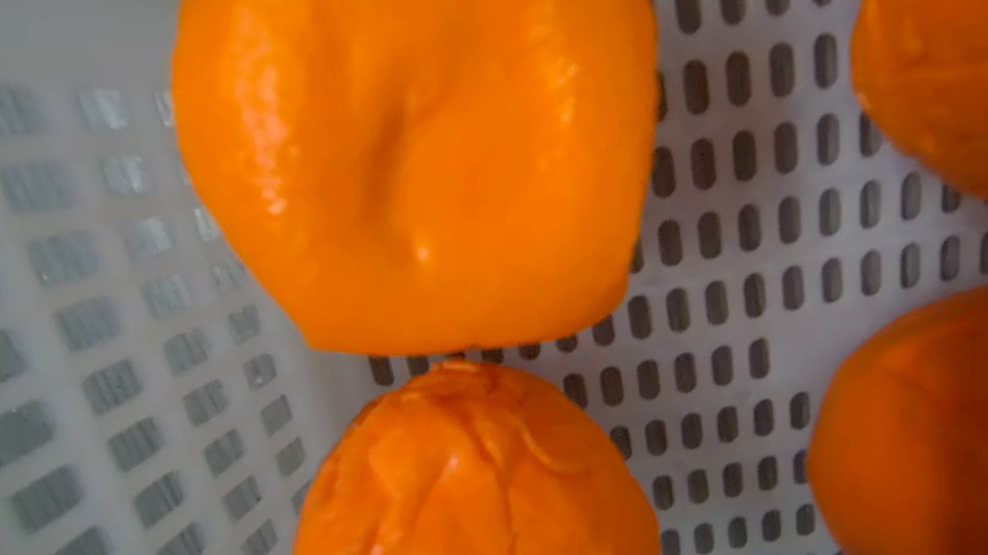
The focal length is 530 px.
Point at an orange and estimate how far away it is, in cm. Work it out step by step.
Pixel: (416, 53)
Edge pixels: (173, 73), (654, 110)
Apparent size = √((654 - 173)² + (110 - 73)²) = 482 px
Physical size ≈ 5.9 cm
Distance = focal length · physical size / apparent size = 530 · 5.9 / 482 = 6.5 cm
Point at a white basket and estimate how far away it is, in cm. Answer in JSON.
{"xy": [719, 348], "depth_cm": 13.9}
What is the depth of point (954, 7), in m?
0.08
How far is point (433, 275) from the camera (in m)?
0.07
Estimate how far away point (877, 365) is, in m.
0.11
